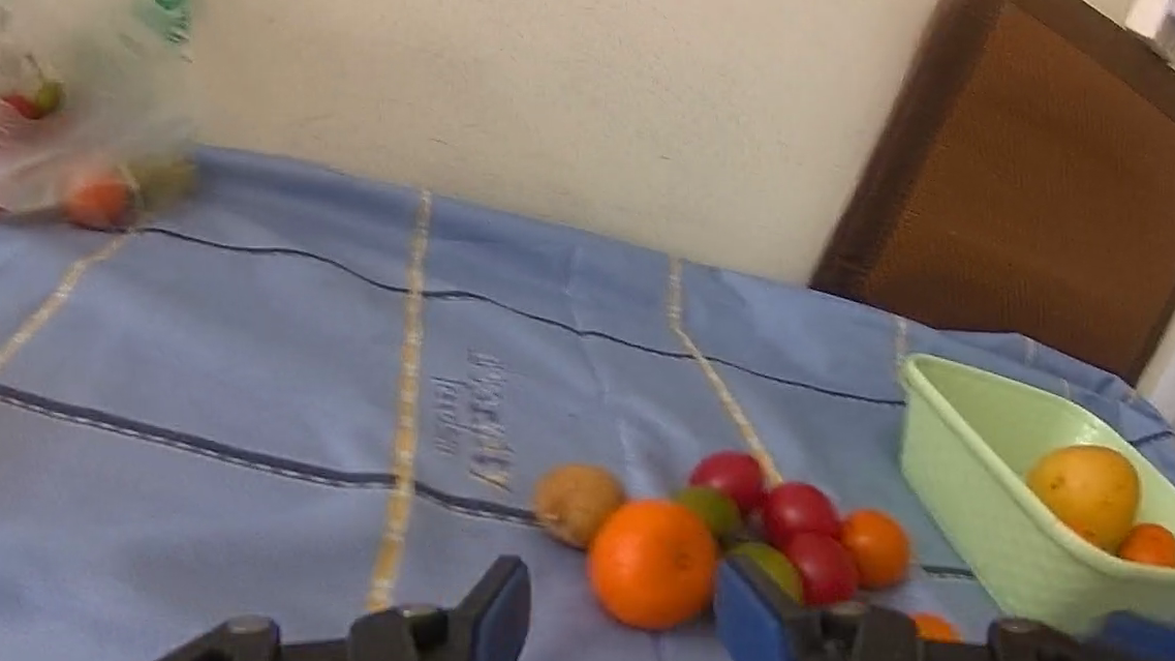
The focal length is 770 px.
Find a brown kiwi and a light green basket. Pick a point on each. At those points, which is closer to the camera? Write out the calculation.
Brown kiwi: pixel (580, 502), depth ≈ 23.1 cm
Light green basket: pixel (981, 471), depth ≈ 30.2 cm
Compare the depths: 23.1 < 30.2
Answer: brown kiwi
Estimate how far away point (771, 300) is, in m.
0.49
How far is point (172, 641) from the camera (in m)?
0.15
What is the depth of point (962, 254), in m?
0.51
